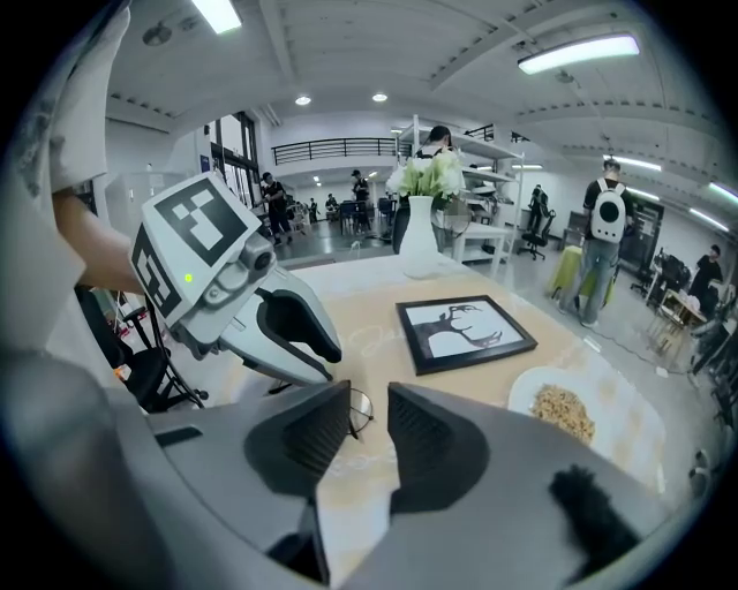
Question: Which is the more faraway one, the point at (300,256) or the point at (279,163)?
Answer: the point at (279,163)

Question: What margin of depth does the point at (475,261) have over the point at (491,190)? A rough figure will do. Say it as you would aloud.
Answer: seventy-seven centimetres

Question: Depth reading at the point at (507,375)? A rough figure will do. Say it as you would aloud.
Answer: eighteen centimetres

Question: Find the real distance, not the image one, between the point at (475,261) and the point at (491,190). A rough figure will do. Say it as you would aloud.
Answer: one hundred twenty-three centimetres

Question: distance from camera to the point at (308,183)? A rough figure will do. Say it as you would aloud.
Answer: four hundred fifteen centimetres

